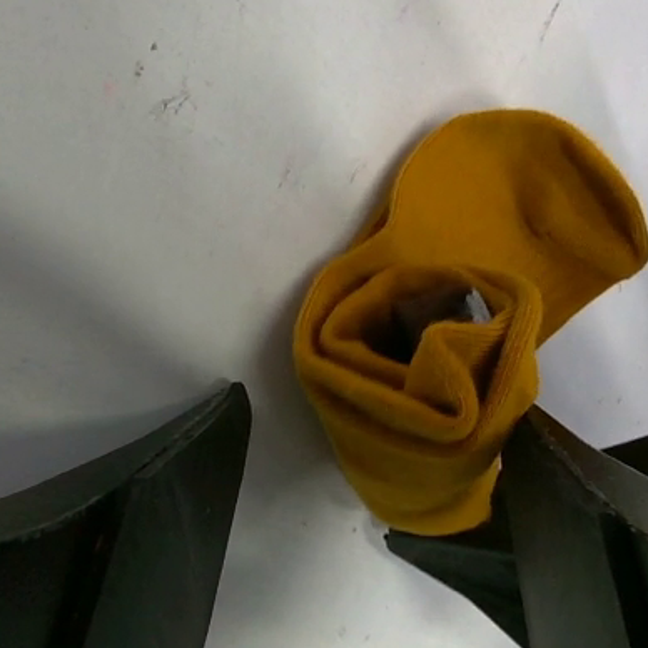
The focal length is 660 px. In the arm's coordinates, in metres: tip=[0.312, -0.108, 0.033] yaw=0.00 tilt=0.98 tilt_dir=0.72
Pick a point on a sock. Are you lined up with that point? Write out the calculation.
Sock: at (505, 206)
Where the gripper would land if it went straight down: (370, 405)
Error right in the picture ≈ 0.063 m
Error up in the picture ≈ 0.039 m
Picture right, in the arm's axes = (cos(yaw), sin(yaw)) = (cos(0.00), sin(0.00)) = (1.000, 0.000)
Picture up, in the arm's axes = (-sin(yaw), cos(yaw)) = (0.000, 1.000)
Move = error right × picture right + error up × picture up = 0.063 × (1.000, 0.000) + 0.039 × (0.000, 1.000) = (0.063, 0.039) m
Target = tip + move = (0.312, -0.108) + (0.063, 0.039) = (0.375, -0.069) m
Distance to move = √(0.063² + 0.039²) = 0.074 m
Lined up (within 0.02 m)? 0.074 ≥ 0.02, so no
